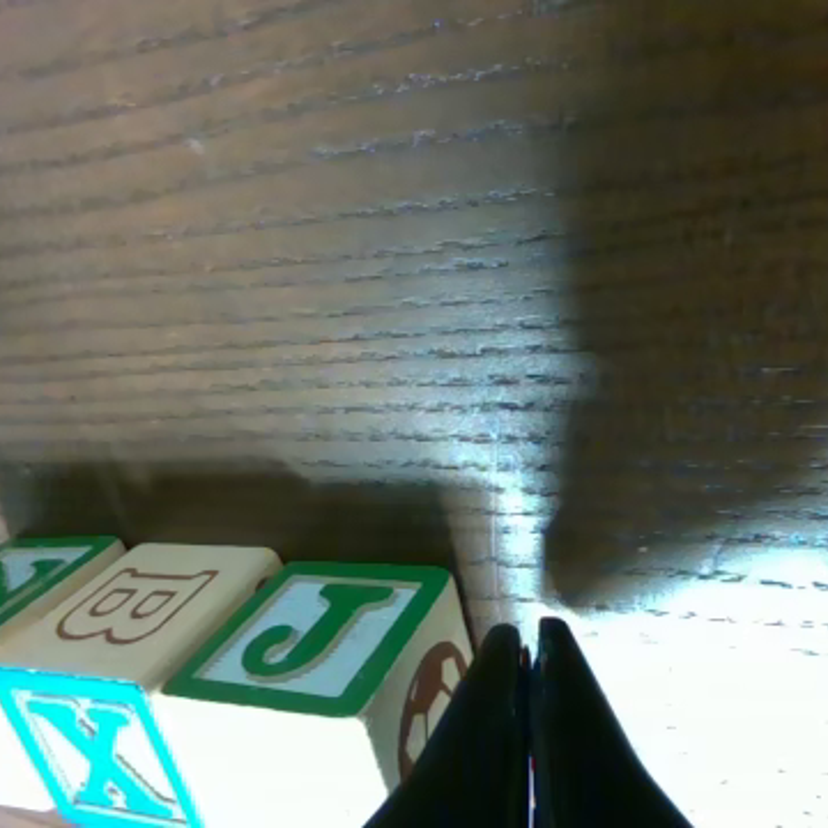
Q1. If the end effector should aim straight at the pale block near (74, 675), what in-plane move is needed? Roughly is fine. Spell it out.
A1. Six centimetres to the left / zero centimetres up

